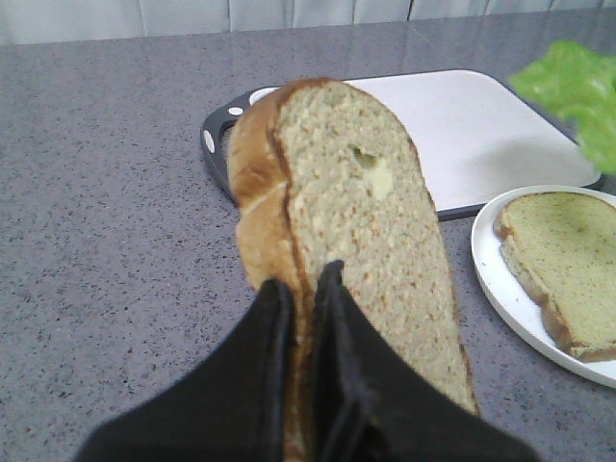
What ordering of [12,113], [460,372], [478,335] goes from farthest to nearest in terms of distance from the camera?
1. [12,113]
2. [478,335]
3. [460,372]

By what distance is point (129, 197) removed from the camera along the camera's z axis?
1.279 feet

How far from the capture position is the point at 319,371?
0.102 metres

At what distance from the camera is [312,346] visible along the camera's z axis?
0.112 m

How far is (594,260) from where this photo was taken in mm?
326

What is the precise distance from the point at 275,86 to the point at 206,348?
1.092 ft

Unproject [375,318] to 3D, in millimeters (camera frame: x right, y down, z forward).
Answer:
(20, 32, 139)

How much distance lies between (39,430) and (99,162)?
0.791ft

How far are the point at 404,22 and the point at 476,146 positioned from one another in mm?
349

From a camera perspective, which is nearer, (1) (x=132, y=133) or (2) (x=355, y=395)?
(2) (x=355, y=395)

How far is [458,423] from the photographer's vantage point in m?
0.067

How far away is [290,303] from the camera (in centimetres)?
11.0

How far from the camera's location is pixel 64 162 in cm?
42.2

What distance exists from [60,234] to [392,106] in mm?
345

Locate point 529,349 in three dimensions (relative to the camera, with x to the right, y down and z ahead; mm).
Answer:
(139, 88, 299)

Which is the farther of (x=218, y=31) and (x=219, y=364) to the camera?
(x=218, y=31)

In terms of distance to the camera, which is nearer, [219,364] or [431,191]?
[219,364]

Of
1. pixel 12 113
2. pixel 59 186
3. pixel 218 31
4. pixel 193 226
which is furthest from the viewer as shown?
pixel 218 31

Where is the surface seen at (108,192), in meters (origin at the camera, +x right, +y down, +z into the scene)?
(-0.166, -0.014, 0.394)

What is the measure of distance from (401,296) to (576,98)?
234 millimetres

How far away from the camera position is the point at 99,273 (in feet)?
1.080

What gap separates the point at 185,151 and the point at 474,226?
26.4 centimetres

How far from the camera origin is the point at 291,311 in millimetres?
109
